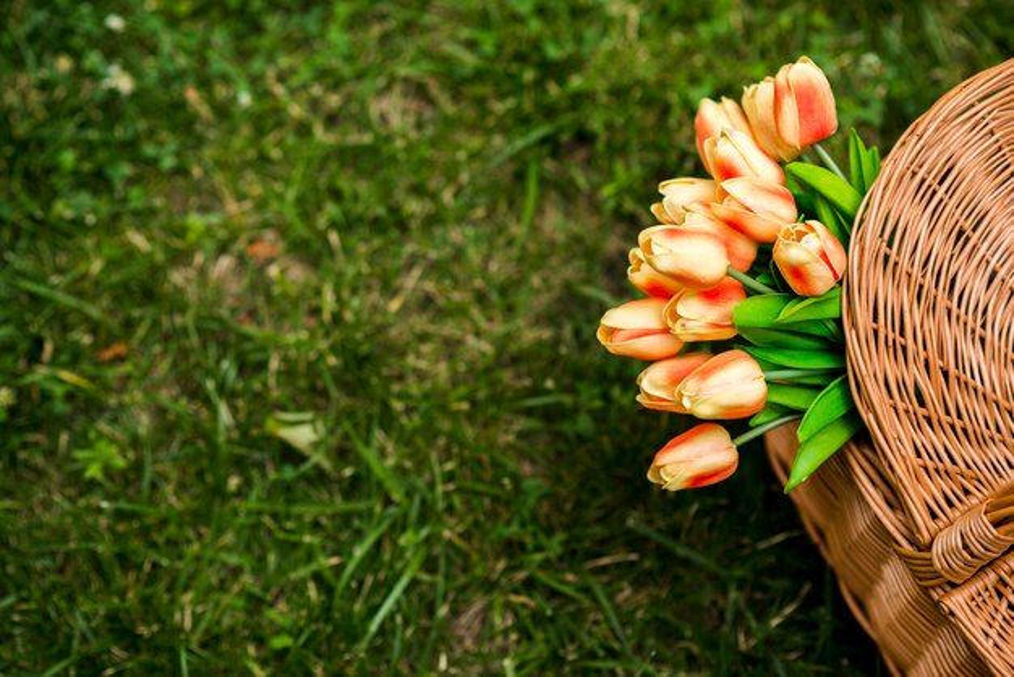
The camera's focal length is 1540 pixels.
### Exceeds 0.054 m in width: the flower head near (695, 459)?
nope

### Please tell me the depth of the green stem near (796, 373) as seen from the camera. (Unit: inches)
36.9 in

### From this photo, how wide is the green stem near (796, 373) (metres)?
0.005 m

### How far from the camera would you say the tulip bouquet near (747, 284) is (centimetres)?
94.2 cm

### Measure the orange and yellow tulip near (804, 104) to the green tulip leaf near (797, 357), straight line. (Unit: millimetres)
154 mm

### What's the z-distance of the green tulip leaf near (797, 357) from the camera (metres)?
0.940 m

